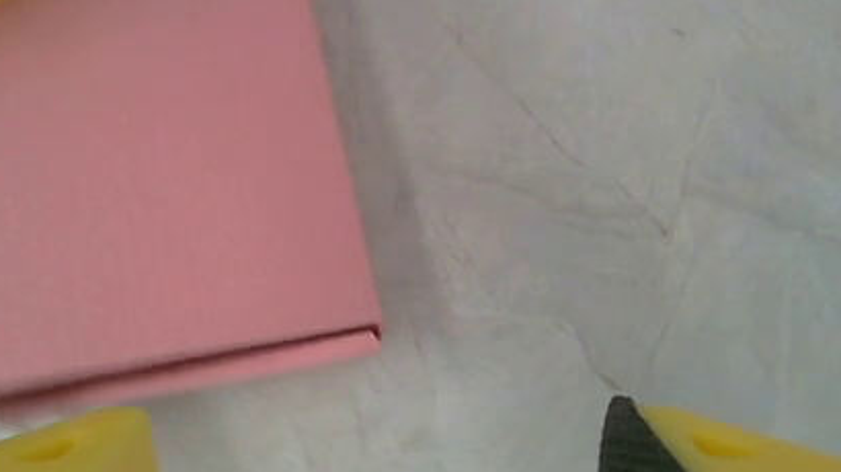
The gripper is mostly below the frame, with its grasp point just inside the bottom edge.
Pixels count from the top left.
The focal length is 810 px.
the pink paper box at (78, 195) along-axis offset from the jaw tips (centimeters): 10
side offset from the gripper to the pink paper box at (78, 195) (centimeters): left by 7
